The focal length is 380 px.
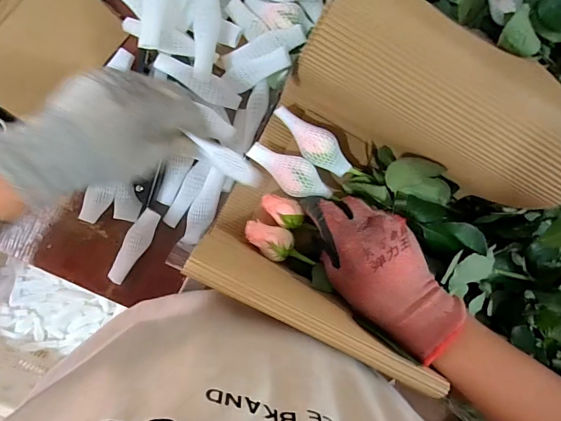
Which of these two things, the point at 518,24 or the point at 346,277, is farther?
the point at 518,24

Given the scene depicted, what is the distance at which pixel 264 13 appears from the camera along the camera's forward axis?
38.8 cm

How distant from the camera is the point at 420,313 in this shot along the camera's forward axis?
0.923ft

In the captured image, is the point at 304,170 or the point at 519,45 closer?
the point at 304,170

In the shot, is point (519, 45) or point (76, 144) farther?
point (519, 45)

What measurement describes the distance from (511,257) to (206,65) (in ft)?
1.168

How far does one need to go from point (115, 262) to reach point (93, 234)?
3.8cm

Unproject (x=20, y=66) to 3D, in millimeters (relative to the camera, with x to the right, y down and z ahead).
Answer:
(-250, -138, 360)

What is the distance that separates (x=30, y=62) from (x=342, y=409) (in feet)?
1.335

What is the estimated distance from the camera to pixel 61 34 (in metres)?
0.370

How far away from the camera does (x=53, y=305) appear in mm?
1057

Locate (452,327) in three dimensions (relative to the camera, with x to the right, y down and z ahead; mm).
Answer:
(127, 86, 277)

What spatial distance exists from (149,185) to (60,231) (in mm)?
114

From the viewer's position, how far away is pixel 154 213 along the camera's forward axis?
15.56 inches

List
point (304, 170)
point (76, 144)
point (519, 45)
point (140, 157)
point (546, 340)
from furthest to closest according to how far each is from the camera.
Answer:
1. point (546, 340)
2. point (519, 45)
3. point (304, 170)
4. point (140, 157)
5. point (76, 144)

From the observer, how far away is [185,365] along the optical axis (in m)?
0.211

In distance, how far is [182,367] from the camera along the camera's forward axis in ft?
0.686

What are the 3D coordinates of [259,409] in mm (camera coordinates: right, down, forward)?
(-10, 101, 190)

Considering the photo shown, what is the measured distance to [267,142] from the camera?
1.172 feet

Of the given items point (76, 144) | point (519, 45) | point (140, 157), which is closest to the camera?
point (76, 144)

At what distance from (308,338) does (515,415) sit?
0.480 ft

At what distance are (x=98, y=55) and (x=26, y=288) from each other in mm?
912

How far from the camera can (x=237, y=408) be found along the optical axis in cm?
18.3
